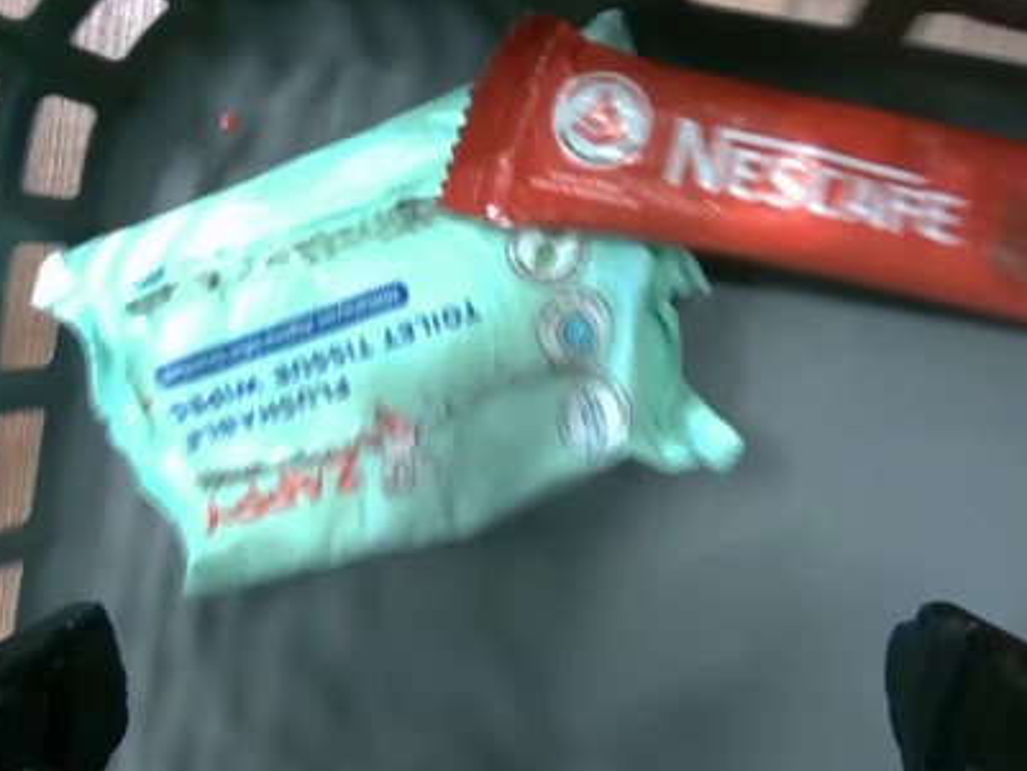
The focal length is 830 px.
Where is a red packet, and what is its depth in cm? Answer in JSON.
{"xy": [631, 147], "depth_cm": 12.4}
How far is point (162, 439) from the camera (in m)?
0.151
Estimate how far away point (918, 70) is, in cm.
13.2
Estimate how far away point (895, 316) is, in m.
0.151
